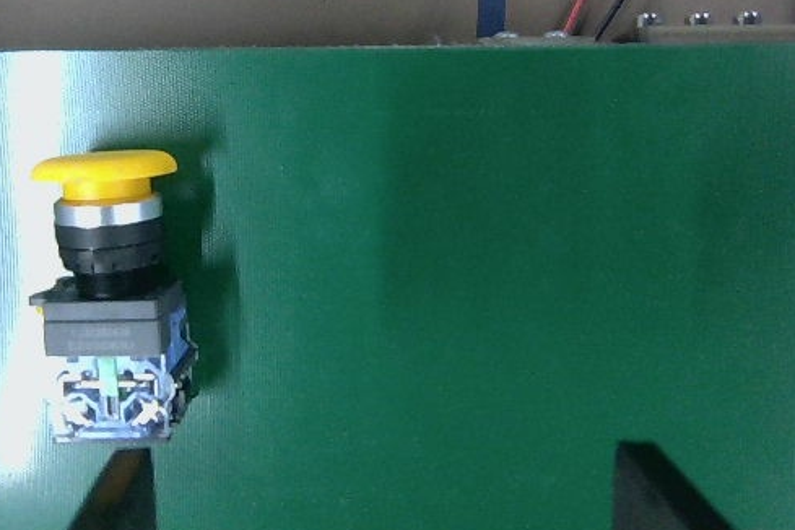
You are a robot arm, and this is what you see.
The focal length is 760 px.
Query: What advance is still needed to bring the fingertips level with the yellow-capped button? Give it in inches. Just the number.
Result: 1.9
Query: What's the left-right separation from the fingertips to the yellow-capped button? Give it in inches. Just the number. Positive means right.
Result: -2.9
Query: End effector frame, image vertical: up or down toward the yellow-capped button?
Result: up
